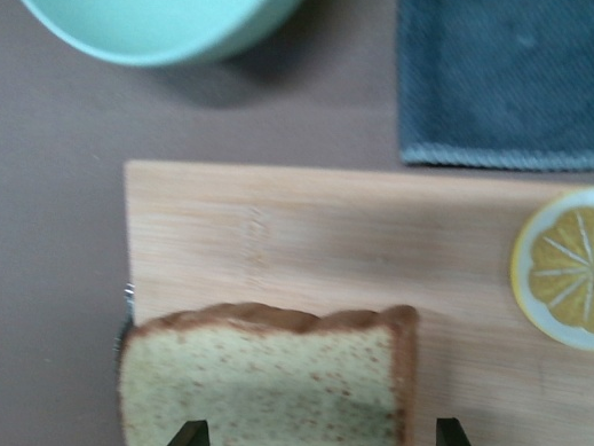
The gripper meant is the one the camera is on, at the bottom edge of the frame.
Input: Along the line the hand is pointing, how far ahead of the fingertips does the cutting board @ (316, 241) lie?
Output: Approx. 3.1 cm.
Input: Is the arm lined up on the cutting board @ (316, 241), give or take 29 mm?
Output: no
